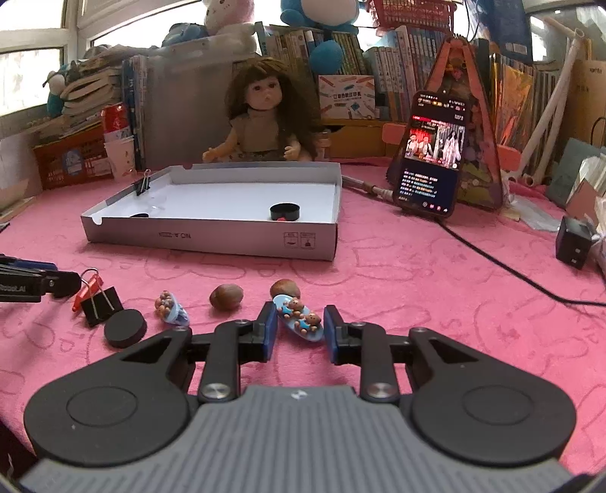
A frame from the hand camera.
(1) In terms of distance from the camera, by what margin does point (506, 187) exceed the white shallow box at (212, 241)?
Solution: 107 mm.
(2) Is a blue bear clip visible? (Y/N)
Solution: Y.
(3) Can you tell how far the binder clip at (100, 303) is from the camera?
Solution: 173 mm.
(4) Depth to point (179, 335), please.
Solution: 85 mm.
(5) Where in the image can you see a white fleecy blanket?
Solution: I don't see the white fleecy blanket anywhere in the frame.
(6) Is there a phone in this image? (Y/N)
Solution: Y.
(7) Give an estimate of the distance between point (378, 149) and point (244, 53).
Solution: 365 mm.
